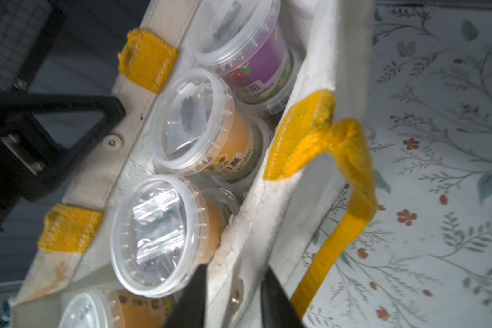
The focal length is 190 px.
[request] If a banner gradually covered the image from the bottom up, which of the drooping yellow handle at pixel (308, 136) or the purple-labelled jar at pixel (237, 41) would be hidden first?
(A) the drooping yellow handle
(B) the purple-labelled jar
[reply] A
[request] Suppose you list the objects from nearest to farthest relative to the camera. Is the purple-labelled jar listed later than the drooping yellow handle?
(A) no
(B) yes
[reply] B
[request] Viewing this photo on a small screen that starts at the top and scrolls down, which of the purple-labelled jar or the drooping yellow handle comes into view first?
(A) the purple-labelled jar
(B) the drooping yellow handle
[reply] A
